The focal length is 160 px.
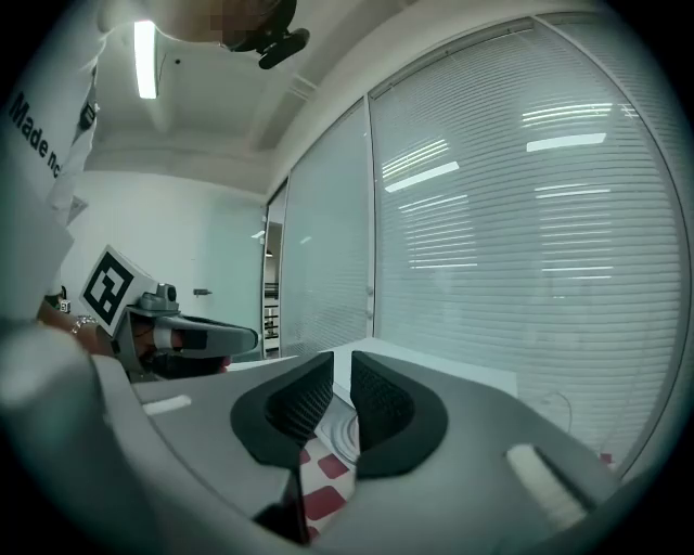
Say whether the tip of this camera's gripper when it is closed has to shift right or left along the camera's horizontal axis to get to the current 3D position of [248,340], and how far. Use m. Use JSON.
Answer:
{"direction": "left", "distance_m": 0.103}

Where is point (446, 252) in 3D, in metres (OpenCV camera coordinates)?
(0.313, -0.070, 0.468)

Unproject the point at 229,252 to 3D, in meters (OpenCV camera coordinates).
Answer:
(-1.749, -0.327, 2.117)

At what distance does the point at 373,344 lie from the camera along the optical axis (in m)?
0.571

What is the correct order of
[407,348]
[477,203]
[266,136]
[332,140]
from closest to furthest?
[477,203]
[407,348]
[332,140]
[266,136]

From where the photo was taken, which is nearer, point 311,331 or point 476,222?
point 476,222

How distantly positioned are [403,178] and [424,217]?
20.2 centimetres

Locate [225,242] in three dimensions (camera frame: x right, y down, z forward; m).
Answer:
(-1.811, -0.472, 2.080)

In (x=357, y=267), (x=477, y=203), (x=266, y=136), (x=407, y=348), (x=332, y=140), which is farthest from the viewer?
(x=266, y=136)

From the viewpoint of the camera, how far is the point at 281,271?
156.4cm

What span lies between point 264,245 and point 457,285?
8.739ft

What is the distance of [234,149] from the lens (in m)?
2.125

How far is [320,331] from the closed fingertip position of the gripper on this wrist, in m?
0.916

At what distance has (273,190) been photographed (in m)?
2.119

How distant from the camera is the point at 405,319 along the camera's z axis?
560 millimetres

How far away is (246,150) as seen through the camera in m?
2.259

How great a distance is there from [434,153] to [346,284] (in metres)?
0.679

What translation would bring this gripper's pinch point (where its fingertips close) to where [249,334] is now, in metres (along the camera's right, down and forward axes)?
(-0.102, 0.015, 0.056)

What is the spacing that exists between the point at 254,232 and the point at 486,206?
2.774 meters

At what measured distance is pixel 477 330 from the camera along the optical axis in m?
0.381

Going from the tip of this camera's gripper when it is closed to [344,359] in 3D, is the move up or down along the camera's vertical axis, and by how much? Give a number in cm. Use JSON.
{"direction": "down", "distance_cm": 19.0}

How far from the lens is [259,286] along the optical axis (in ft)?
7.852

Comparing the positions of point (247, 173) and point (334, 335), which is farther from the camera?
point (247, 173)

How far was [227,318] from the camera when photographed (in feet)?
6.736

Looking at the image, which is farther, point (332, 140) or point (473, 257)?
point (332, 140)

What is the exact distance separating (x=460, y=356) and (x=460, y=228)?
390 millimetres

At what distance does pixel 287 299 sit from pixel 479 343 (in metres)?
1.362
